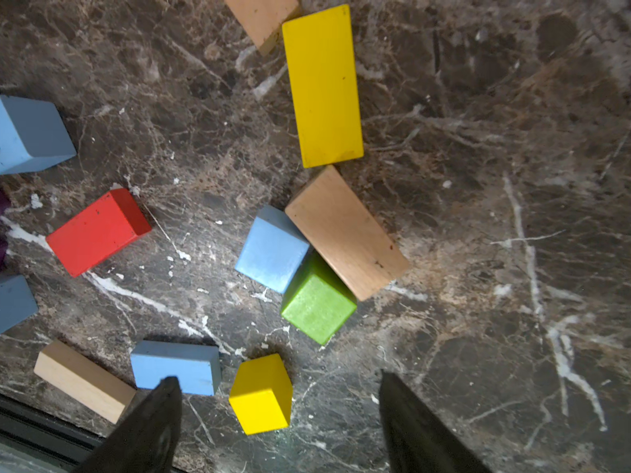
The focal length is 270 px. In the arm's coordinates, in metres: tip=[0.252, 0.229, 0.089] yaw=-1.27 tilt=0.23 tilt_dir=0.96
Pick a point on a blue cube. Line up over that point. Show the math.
Blue cube: at (272, 250)
Where the gripper would land: (294, 312)
Error right in the picture ~ -0.011 m
Error up in the picture ~ 0.032 m
Picture right, in the arm's axes = (cos(yaw), sin(yaw)) = (cos(-1.27), sin(-1.27)) = (0.296, -0.955)
Picture up, in the arm's axes = (-sin(yaw), cos(yaw)) = (0.955, 0.296)
Move = error right * picture right + error up * picture up = -0.011 * (0.296, -0.955) + 0.032 * (0.955, 0.296) = (0.027, 0.020) m
New position = tip + move = (0.252, 0.229) + (0.027, 0.020) = (0.279, 0.249) m
Length of the move = sqrt(0.027**2 + 0.020**2) = 0.034 m
Lined up already (within 0.02 m)? 0.034 >= 0.02, so no
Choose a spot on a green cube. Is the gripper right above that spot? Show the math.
Green cube: at (315, 303)
Where the gripper would land: (294, 312)
Error right in the picture ~ 0.011 m
Error up in the picture ~ 0.006 m
Picture right, in the arm's axes = (cos(yaw), sin(yaw)) = (cos(-1.27), sin(-1.27)) = (0.296, -0.955)
Picture up, in the arm's axes = (-sin(yaw), cos(yaw)) = (0.955, 0.296)
Move = error right * picture right + error up * picture up = 0.011 * (0.296, -0.955) + 0.006 * (0.955, 0.296) = (0.009, -0.009) m
New position = tip + move = (0.252, 0.229) + (0.009, -0.009) = (0.261, 0.220) m
Length of the move = sqrt(0.009**2 + (-0.009)**2) = 0.013 m
Lined up (within 0.02 m)? 0.013 < 0.02, so yes
